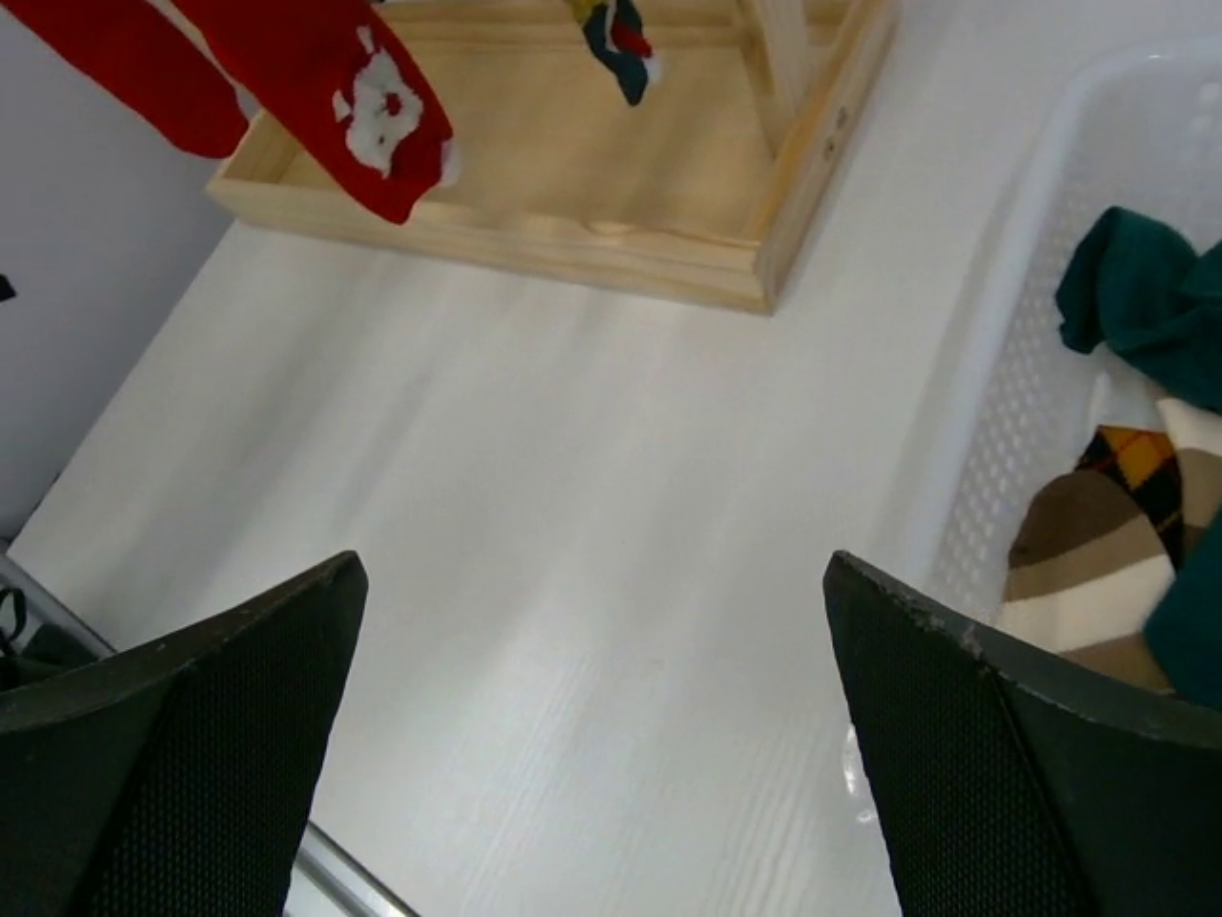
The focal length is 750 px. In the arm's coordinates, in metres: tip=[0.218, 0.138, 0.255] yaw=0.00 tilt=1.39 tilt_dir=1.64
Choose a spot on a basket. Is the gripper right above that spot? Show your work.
Basket: at (1131, 138)
Where the gripper would land: (799, 744)
Offset right in the image ≈ 0.187 m
Offset up in the image ≈ 0.227 m
Image right, in the arm's axes = (cos(yaw), sin(yaw)) = (cos(0.00), sin(0.00)) = (1.000, 0.000)
Image up, in the arm's axes = (-sin(yaw), cos(yaw)) = (0.000, 1.000)
Move = offset right × image right + offset up × image up = 0.187 × (1.000, 0.000) + 0.227 × (0.000, 1.000) = (0.187, 0.227) m
New position = tip + move = (0.218, 0.138) + (0.187, 0.227) = (0.405, 0.365) m
Length of the move = √(0.187² + 0.227²) = 0.294 m
Lined up (within 0.02 m)? 0.294 ≥ 0.02, so no
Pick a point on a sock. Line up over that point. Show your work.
Sock: at (121, 42)
Where the gripper would land: (799, 744)
Offset right in the image ≈ -0.261 m
Offset up in the image ≈ 0.319 m
Image right, in the arm's axes = (cos(yaw), sin(yaw)) = (cos(0.00), sin(0.00)) = (1.000, 0.000)
Image up, in the arm's axes = (-sin(yaw), cos(yaw)) = (0.000, 1.000)
Move = offset right × image right + offset up × image up = -0.261 × (1.000, 0.000) + 0.319 × (0.000, 1.000) = (-0.261, 0.319) m
New position = tip + move = (0.218, 0.138) + (-0.261, 0.319) = (-0.043, 0.457) m
Length of the move = √((-0.261)² + 0.319²) = 0.412 m
Lined up already (within 0.02 m)? 0.412 ≥ 0.02, so no
